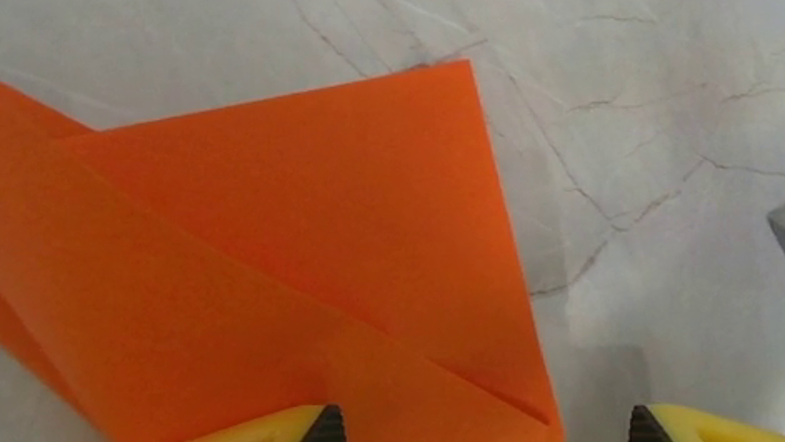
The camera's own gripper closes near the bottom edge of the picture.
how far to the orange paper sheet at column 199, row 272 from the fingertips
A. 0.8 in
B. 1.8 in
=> B. 1.8 in
